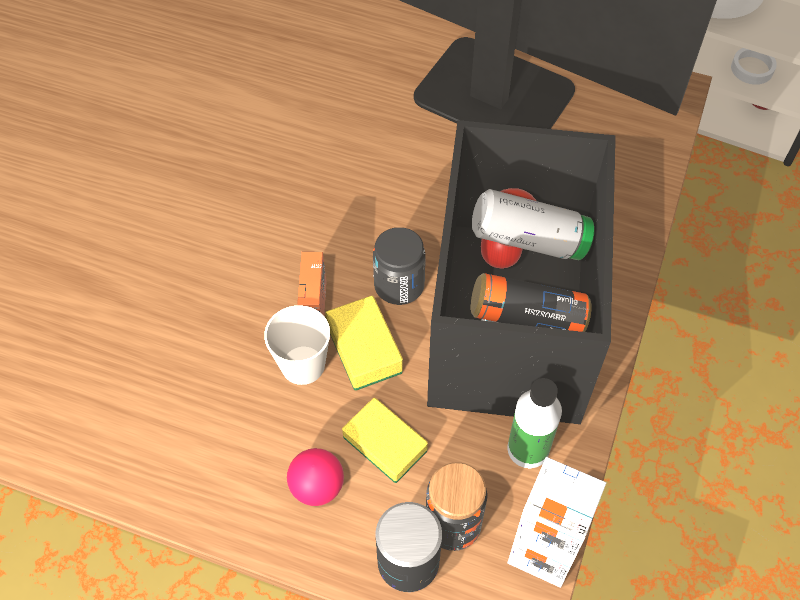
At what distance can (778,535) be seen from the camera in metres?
1.866

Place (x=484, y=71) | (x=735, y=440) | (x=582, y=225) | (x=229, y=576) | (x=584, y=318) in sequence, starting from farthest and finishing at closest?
1. (x=735, y=440)
2. (x=229, y=576)
3. (x=484, y=71)
4. (x=582, y=225)
5. (x=584, y=318)

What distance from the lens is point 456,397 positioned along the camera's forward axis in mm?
1267

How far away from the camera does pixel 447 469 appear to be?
3.691 ft

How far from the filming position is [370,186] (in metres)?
1.491

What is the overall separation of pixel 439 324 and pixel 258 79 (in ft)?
2.224

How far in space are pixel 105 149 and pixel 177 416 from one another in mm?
477

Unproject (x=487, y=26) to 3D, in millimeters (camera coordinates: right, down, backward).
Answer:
(126, -394, -1434)

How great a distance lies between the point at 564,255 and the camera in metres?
1.264

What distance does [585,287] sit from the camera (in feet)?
4.332

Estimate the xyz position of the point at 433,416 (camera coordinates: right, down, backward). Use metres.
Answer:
(0.044, 0.151, -1.294)

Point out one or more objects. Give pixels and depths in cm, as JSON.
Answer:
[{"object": "jar", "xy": [399, 266], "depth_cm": 130.1}, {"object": "bottle", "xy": [534, 424], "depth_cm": 115.2}]

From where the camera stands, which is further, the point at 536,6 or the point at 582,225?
the point at 536,6

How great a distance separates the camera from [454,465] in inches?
44.39

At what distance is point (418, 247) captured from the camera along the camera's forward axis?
1.316 meters

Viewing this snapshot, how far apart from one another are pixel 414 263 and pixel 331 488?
313 millimetres

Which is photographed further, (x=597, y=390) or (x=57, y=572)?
(x=57, y=572)

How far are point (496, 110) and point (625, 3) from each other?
0.994 ft
